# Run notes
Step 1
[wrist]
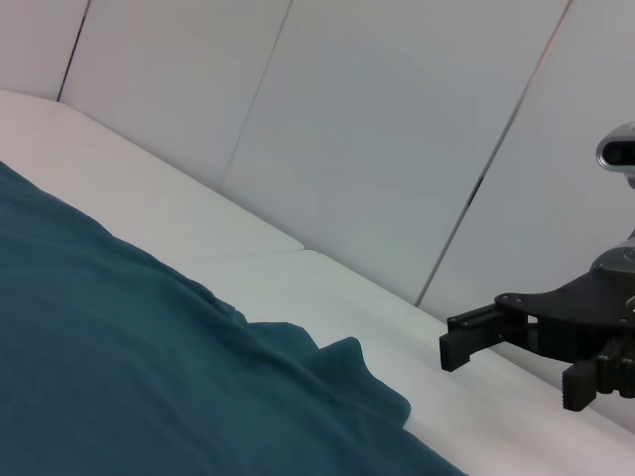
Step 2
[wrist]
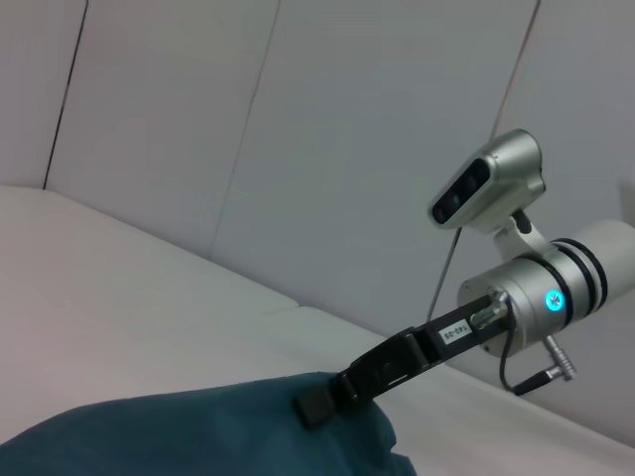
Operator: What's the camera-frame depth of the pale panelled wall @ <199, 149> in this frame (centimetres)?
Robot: 102.9 cm
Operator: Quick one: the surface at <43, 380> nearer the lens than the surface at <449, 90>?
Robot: Yes
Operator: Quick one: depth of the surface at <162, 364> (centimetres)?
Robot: 56.5 cm
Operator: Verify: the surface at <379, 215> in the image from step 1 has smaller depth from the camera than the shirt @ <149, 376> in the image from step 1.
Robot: No
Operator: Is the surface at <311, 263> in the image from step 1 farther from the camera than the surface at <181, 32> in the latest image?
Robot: No
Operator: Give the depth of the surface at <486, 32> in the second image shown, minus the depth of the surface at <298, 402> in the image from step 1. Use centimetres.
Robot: 38.1 cm
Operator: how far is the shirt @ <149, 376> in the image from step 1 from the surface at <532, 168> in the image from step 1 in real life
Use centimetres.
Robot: 60.0 cm
